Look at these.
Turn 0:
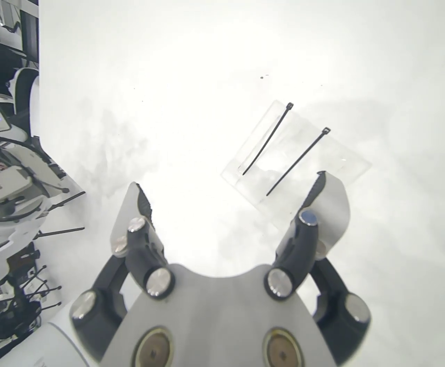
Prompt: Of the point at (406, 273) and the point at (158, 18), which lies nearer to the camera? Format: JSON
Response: {"estimate": "point at (406, 273)"}

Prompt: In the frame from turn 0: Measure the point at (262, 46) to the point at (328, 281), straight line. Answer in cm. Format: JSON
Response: {"estimate_cm": 21.4}

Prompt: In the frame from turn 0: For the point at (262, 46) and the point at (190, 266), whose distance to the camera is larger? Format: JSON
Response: {"estimate": "point at (190, 266)"}

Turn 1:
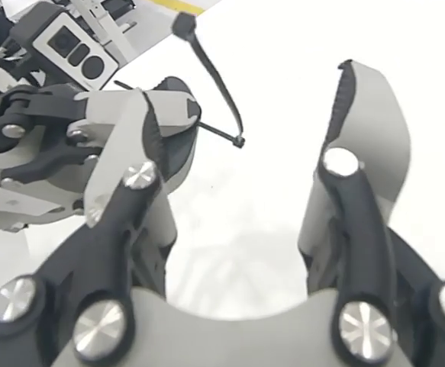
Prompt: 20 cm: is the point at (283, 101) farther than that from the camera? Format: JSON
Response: {"estimate": true}

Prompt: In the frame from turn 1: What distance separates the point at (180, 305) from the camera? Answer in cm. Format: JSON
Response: {"estimate_cm": 32.1}

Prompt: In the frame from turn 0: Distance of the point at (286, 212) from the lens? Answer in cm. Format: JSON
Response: {"estimate_cm": 18.7}

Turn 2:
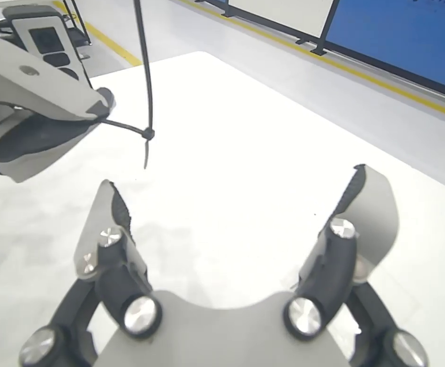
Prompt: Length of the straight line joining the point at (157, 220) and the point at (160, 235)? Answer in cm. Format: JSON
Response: {"estimate_cm": 2.3}

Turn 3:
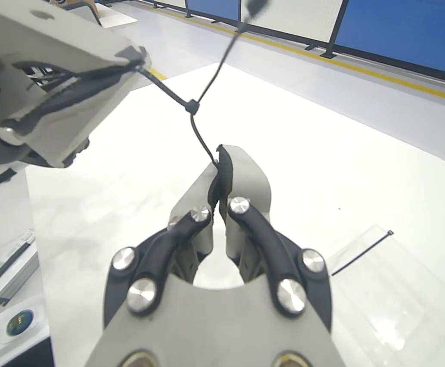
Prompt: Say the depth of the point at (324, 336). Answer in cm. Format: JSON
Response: {"estimate_cm": 5.4}

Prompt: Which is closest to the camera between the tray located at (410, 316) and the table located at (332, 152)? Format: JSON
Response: {"estimate": "tray"}

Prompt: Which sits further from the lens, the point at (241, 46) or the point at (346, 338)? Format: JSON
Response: {"estimate": "point at (241, 46)"}

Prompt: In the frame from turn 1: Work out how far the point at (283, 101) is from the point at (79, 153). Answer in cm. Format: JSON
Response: {"estimate_cm": 28.8}

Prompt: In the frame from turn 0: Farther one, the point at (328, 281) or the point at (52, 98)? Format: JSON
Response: {"estimate": "point at (52, 98)"}

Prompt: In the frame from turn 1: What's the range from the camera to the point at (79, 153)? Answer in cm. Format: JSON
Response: {"estimate_cm": 16.6}

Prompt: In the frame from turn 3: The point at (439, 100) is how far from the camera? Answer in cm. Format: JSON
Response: {"estimate_cm": 142.9}

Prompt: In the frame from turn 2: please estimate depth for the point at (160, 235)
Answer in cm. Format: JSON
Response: {"estimate_cm": 28.2}

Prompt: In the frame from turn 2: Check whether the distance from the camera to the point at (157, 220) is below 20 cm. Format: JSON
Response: {"estimate": false}

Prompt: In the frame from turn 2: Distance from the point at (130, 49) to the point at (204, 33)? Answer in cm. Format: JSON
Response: {"estimate_cm": 81.5}

